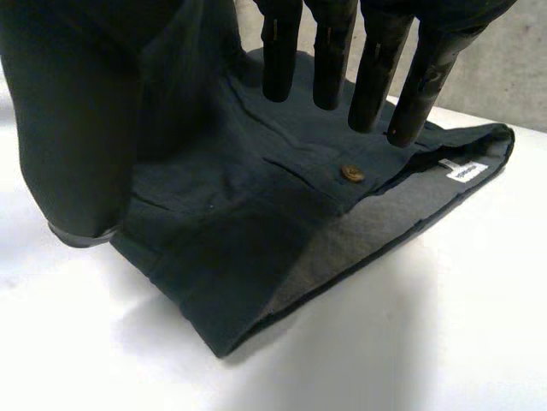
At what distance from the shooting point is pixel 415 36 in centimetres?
66.5

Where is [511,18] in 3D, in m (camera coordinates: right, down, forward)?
(0.405, -0.309, 0.561)

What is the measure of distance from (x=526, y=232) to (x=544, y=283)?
0.193 feet

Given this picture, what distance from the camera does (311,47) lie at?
0.810 metres

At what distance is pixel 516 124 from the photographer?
0.599 metres

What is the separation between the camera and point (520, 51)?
22.36 inches

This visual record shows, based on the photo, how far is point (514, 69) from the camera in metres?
0.579

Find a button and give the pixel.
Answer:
(350, 174)

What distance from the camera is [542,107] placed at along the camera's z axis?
1.873 feet

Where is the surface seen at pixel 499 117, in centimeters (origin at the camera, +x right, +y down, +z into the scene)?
(42.1, -15.6, 61.2)

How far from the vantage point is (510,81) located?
0.587 m

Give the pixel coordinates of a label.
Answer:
[466, 169]

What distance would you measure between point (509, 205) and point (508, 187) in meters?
0.043

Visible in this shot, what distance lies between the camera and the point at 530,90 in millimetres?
574
